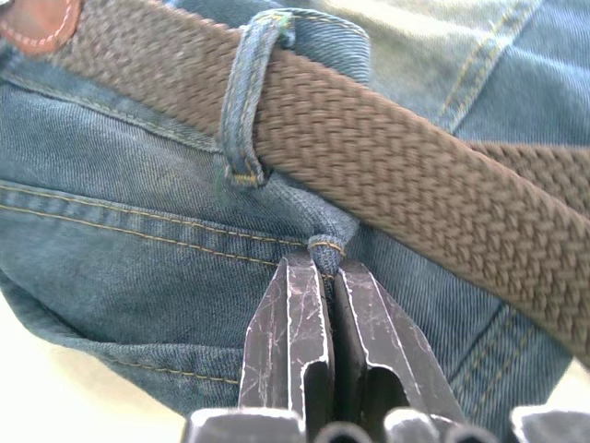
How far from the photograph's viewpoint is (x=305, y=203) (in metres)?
0.100

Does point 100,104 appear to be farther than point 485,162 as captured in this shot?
Yes

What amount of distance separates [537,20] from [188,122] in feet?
0.458

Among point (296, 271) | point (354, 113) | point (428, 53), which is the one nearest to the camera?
point (296, 271)

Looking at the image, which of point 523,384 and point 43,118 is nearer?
point 523,384

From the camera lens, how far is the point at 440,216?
0.316 ft

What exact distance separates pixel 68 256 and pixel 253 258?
6.4 centimetres

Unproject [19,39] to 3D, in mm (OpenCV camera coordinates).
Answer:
(-101, -66, 130)

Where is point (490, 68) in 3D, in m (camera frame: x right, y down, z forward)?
(0.071, -0.055, 0.130)

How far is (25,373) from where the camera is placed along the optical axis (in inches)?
4.65

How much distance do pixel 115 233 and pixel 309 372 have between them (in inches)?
3.49

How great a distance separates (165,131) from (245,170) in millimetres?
35

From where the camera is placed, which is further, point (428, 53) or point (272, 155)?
point (428, 53)

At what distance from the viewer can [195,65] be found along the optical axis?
111mm

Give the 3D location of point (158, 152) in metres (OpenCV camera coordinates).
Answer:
(-0.046, -0.022, 0.118)

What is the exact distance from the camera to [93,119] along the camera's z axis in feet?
0.404

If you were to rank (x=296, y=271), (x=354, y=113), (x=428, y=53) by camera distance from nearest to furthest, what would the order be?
(x=296, y=271) < (x=354, y=113) < (x=428, y=53)

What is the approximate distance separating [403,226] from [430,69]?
7.2 centimetres

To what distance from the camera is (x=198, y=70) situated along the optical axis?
11.1cm

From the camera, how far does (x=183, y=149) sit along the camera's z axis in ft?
0.386

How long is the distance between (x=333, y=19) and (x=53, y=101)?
0.102 metres

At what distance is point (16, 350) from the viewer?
0.121 m

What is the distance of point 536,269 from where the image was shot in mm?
91
